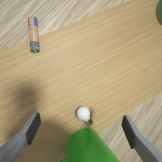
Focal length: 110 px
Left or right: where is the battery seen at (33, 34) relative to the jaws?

left

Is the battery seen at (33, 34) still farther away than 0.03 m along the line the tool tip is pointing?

yes

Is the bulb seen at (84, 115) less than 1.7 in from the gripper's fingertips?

no

